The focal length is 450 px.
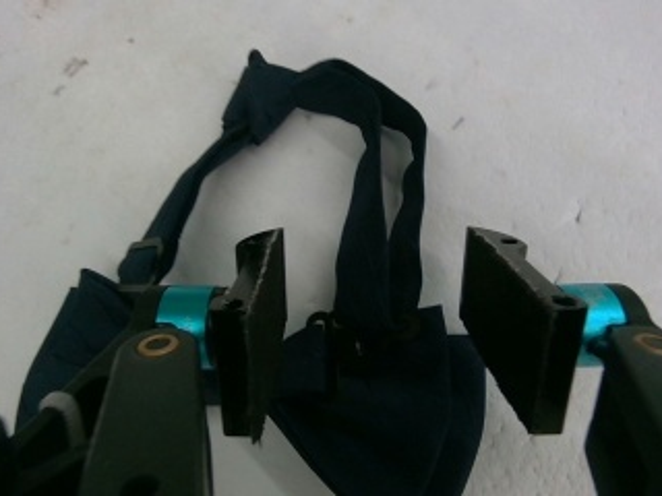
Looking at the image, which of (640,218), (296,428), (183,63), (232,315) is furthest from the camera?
(183,63)

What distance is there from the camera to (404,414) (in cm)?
10.4

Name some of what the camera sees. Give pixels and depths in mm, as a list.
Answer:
- bow (377,393): 106 mm

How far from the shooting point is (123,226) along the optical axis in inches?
5.37

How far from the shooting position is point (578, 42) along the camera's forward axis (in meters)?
0.135

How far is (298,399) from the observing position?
9.9 centimetres

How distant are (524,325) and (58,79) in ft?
0.528

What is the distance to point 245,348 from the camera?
0.224 feet

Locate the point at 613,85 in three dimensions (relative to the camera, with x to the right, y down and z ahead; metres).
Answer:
(0.083, -0.048, 0.131)

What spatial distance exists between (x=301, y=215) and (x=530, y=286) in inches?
2.90

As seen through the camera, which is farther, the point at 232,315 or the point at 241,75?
the point at 241,75

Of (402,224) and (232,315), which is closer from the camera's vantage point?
(232,315)

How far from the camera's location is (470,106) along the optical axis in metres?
0.134

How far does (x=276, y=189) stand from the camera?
13.4 cm

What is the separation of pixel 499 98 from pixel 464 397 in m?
0.086

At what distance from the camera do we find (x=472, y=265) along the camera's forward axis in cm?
9.3

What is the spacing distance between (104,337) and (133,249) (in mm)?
22

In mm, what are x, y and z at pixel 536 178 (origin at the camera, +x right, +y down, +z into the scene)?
(58, -20, 127)
